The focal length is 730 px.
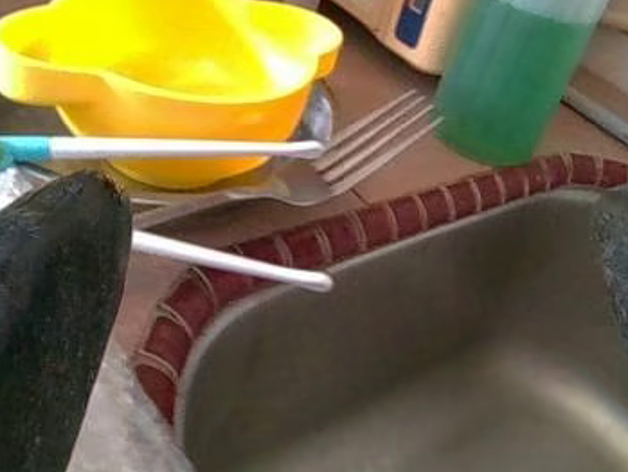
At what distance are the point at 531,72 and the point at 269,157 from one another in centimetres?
14.5

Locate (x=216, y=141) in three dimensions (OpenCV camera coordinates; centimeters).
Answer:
(-3.5, -3.4, 25.5)

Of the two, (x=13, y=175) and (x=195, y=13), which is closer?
(x=13, y=175)

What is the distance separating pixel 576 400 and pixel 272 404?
21.1 centimetres

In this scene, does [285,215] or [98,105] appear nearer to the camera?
[98,105]

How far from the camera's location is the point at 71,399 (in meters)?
0.081

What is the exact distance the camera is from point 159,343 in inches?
9.41

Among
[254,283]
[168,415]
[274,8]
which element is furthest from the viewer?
[274,8]

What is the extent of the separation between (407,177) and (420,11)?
9.7 cm

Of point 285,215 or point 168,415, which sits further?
point 285,215

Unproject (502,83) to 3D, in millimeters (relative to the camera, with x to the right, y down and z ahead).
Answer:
(91, -74, 345)

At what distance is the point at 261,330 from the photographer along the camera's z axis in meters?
0.291

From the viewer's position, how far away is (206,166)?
0.259 m

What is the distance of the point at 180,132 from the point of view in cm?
25.1

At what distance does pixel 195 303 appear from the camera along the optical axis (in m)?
0.259

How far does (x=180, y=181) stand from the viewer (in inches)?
10.25

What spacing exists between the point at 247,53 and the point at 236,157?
0.086 meters

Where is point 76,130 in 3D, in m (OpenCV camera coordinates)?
(-0.086, -0.038, 0.255)

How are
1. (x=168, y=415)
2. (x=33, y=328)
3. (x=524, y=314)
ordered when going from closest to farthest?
1. (x=33, y=328)
2. (x=168, y=415)
3. (x=524, y=314)

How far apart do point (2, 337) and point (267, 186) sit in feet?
0.651

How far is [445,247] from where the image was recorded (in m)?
0.354

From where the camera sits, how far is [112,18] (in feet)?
0.997

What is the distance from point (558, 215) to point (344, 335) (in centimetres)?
14.3
